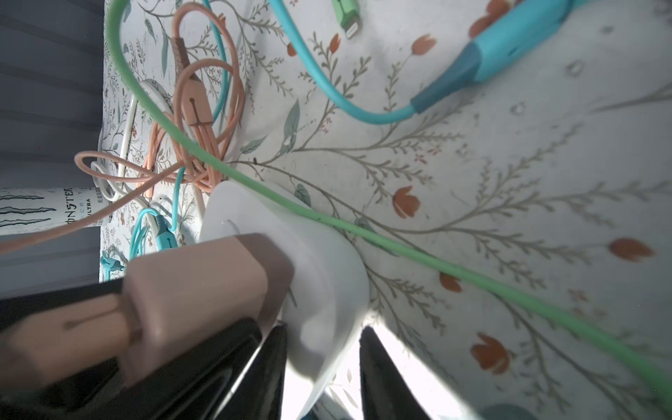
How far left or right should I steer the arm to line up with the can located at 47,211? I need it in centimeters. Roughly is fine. left by 37 centimeters
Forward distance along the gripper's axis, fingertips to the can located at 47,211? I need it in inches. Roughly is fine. around 9 inches
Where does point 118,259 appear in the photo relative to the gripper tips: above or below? above
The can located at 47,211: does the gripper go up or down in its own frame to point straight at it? down
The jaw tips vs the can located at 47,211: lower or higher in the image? lower
